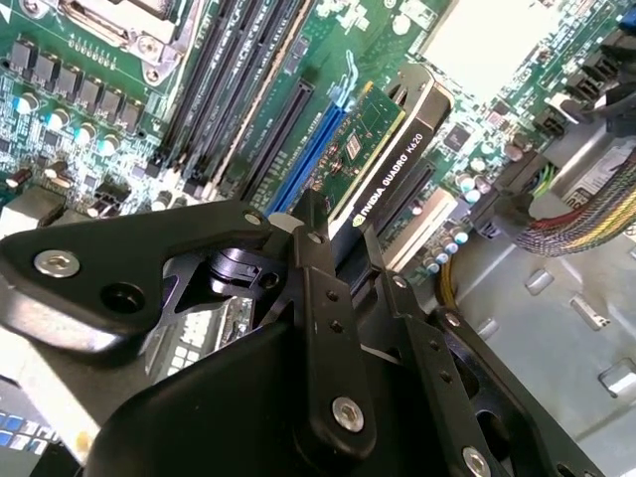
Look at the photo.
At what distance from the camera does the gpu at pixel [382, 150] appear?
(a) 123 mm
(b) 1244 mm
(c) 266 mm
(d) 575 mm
(a) 123 mm
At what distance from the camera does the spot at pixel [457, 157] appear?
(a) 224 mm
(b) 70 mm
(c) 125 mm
(a) 224 mm
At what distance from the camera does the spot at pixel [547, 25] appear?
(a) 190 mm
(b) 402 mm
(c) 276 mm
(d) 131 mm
(a) 190 mm
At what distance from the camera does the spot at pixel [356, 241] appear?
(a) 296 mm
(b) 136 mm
(b) 136 mm
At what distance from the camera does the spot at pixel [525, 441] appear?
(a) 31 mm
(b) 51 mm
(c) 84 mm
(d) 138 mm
(c) 84 mm
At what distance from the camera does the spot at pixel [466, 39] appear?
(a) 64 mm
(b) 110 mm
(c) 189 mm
(c) 189 mm
